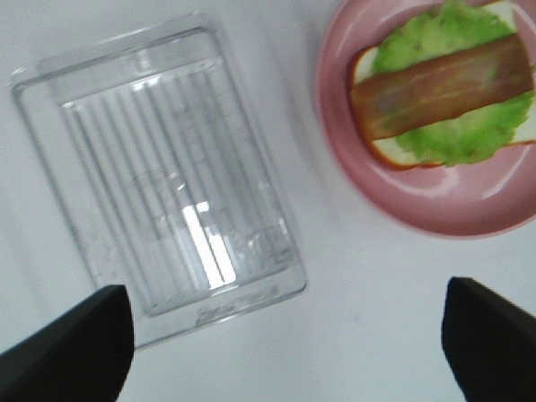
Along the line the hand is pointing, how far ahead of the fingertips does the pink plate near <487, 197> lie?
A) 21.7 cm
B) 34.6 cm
A
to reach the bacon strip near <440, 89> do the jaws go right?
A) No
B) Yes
B
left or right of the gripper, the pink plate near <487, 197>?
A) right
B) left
A
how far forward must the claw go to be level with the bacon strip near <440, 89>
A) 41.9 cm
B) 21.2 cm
B
